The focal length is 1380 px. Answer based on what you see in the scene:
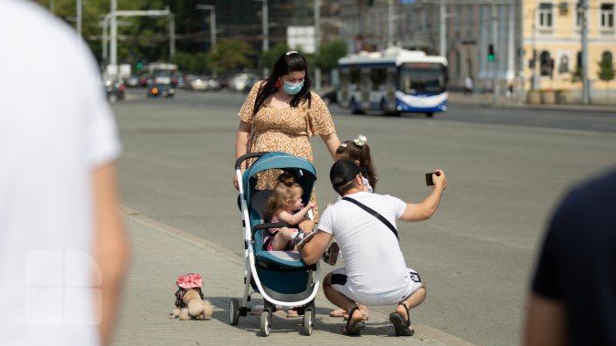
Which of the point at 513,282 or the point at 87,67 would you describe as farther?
the point at 513,282

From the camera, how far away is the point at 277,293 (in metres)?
7.98

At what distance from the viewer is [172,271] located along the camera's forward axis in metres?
10.5

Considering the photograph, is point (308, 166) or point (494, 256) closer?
point (308, 166)

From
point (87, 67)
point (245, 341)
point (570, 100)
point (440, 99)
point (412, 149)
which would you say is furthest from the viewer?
point (570, 100)

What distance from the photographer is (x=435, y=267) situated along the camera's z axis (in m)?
11.4

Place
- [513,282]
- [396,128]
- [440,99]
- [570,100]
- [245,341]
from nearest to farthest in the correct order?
[245,341], [513,282], [396,128], [440,99], [570,100]

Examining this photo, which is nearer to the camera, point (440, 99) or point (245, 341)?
point (245, 341)

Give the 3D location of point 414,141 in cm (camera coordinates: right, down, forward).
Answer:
(258, -75, 3344)

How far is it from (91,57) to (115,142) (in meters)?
0.14

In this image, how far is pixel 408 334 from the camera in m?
7.80

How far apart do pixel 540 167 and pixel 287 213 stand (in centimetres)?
1598

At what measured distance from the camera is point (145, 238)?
12.8m

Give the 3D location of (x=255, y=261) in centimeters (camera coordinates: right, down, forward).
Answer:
(-31, 52, 805)

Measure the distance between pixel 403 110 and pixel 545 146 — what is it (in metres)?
26.5

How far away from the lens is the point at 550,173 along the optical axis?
2203cm

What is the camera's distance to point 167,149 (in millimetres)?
30893

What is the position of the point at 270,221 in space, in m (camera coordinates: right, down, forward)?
(-0.22, 0.29, 8.14)

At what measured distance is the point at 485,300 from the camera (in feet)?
31.7

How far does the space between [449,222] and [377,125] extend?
2999cm

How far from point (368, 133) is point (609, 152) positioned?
11352mm

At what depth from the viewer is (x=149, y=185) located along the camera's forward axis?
20.8m

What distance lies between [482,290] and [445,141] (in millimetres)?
23066
